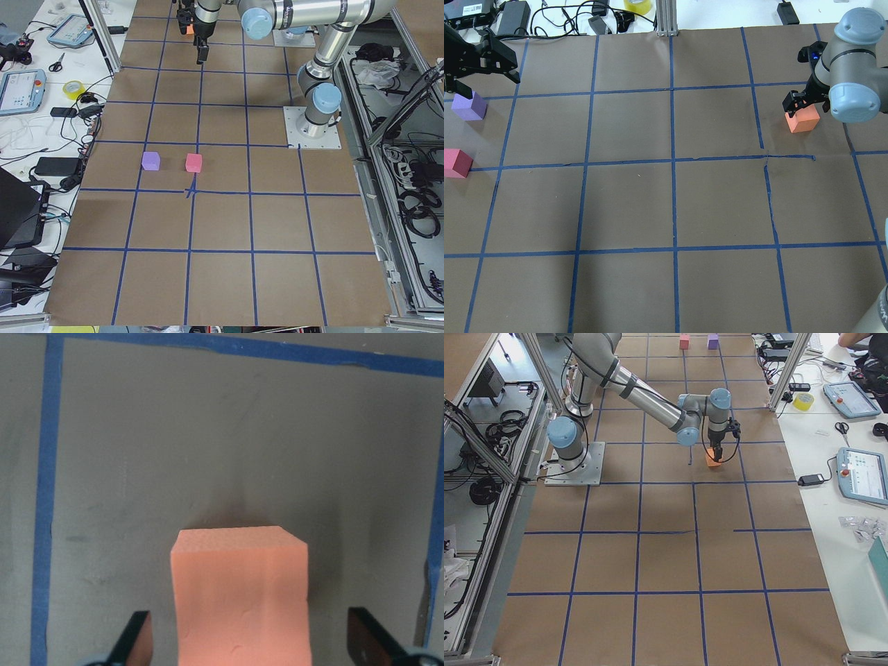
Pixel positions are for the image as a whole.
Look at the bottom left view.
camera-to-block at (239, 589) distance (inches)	5
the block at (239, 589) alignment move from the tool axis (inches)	left: 0, then up: 1
